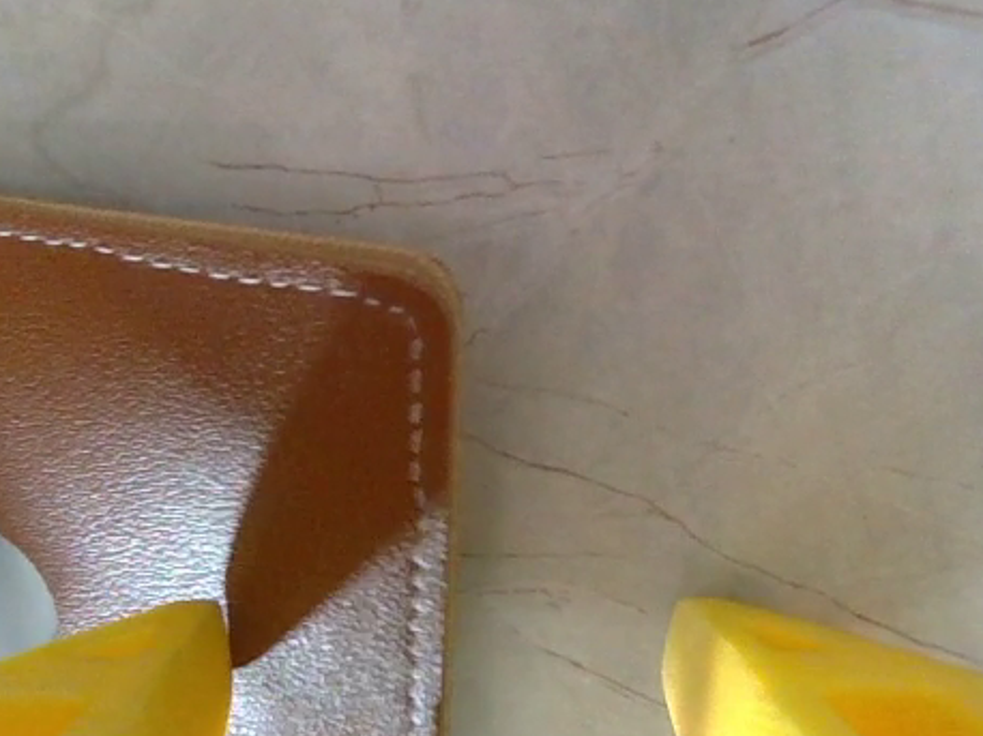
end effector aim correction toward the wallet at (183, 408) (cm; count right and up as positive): -2.9, 2.5
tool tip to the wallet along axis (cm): 0.8
